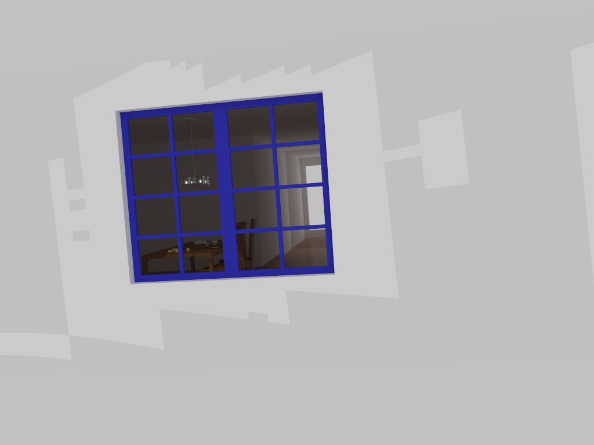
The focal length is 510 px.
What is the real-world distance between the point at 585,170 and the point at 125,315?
3.75 meters

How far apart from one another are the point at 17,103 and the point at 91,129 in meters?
0.70

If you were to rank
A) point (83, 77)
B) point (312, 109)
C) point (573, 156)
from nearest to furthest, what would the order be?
point (573, 156), point (83, 77), point (312, 109)

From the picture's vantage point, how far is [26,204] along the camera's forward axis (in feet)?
14.3

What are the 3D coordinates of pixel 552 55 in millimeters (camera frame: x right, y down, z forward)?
(1849, -1211, 3721)

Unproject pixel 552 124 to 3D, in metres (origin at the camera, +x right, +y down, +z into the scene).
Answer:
(1.86, -0.71, 3.75)

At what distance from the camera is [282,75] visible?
157 inches

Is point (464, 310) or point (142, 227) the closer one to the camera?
point (464, 310)

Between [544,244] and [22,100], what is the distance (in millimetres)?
4321

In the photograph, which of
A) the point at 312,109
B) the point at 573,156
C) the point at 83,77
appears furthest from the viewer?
the point at 312,109

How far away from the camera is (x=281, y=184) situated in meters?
12.2

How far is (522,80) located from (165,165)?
23.4 feet

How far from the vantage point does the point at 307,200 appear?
1595cm

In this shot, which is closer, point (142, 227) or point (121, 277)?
point (121, 277)

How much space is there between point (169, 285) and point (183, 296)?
0.15 m

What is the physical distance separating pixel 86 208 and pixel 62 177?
0.33 meters

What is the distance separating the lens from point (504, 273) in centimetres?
386

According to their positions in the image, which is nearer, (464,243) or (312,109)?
(464,243)

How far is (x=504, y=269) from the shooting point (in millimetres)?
3858

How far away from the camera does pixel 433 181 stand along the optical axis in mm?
3889

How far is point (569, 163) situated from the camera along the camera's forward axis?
375 cm

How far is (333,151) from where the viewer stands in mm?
3975

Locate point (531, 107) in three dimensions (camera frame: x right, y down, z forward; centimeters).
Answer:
(172, -84, 376)
